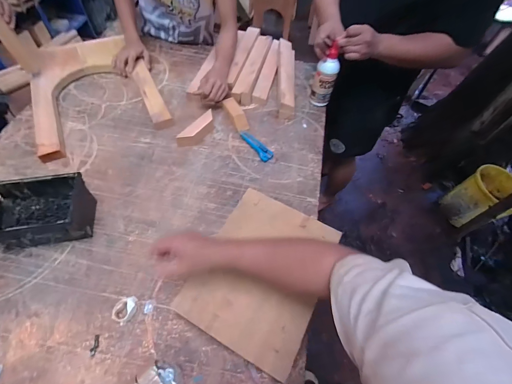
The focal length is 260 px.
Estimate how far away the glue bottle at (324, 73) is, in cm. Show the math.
Edges: (337, 42), (315, 106)
True span across the line of sight ≈ 22.5 cm
Apparent span = √((337 - 315)² + (106 - 42)²) = 68 px
Depth = focal length · true span / apparent span = 260 · 22.5 / 68 = 86.0 cm
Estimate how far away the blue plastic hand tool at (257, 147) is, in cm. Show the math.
Edges: (239, 133), (271, 159)
True span across the line of sight ≈ 12.8 cm
Apparent span = √((271 - 239)² + (159 - 133)²) = 41 px
Depth = focal length · true span / apparent span = 260 · 12.8 / 41 = 81.2 cm
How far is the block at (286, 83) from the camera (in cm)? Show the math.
Edges: (285, 39), (286, 119)
True span across the line of sight ≈ 30.1 cm
Apparent span = √((286 - 285)² + (119 - 39)²) = 80 px
Depth = focal length · true span / apparent span = 260 · 30.1 / 80 = 97.8 cm
